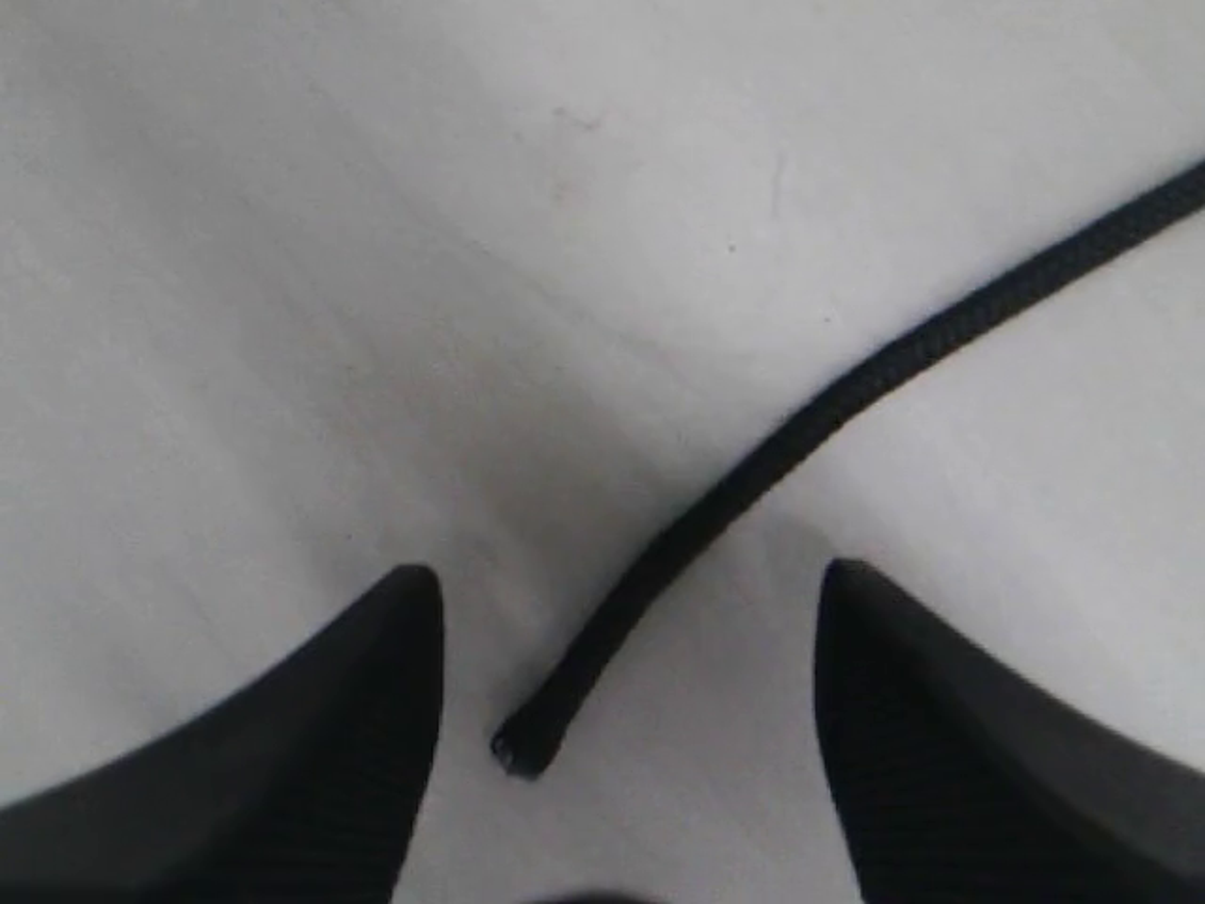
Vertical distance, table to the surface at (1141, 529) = 0 cm
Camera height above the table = 16 cm
